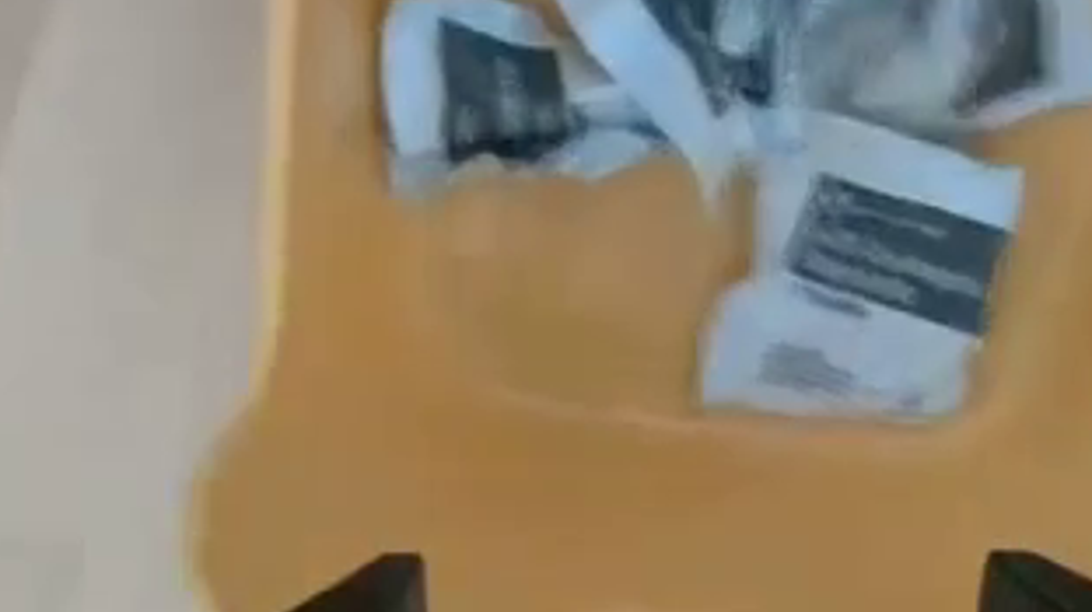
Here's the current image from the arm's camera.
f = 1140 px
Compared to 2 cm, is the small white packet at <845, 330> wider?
yes
